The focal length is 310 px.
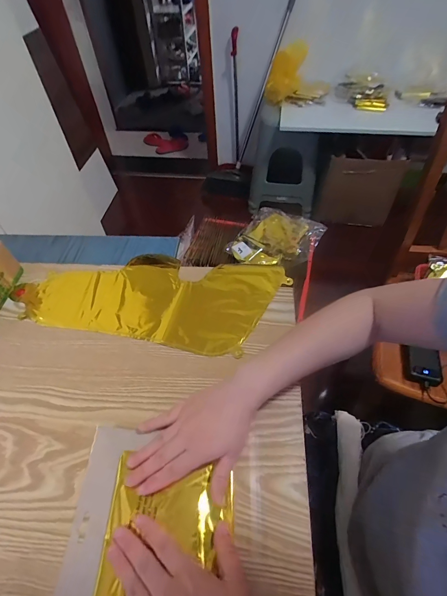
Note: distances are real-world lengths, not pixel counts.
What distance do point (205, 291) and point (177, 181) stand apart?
6.531 feet

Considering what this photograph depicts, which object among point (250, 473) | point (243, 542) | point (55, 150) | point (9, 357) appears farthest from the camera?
point (55, 150)

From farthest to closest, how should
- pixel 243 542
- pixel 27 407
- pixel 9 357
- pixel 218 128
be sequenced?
pixel 218 128 → pixel 9 357 → pixel 27 407 → pixel 243 542

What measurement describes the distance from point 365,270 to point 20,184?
1602 mm

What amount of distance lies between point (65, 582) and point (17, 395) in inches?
8.61

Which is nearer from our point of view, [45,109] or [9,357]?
[9,357]

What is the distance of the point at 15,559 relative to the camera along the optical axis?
304 millimetres

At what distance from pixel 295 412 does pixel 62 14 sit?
2248mm

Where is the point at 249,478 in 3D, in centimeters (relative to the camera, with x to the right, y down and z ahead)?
(2.8, 19.5, 33.9)

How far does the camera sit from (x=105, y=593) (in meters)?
0.284

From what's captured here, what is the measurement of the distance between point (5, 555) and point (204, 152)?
262.9 cm

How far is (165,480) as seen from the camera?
1.062 feet

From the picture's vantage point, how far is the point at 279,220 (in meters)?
0.948

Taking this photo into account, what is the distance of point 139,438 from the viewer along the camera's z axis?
36.5 centimetres

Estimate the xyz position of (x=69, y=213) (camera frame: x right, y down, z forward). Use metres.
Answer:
(-0.718, -0.391, 1.460)

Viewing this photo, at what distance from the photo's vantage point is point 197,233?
0.944 meters

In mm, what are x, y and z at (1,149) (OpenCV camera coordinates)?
(-832, -555, 1174)

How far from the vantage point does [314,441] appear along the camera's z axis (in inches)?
20.32

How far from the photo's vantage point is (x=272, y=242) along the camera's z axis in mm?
905

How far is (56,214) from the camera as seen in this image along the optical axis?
143.2 cm

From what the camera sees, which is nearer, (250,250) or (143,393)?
(143,393)

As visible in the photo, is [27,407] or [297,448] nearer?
[297,448]

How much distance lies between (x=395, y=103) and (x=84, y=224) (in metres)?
1.978
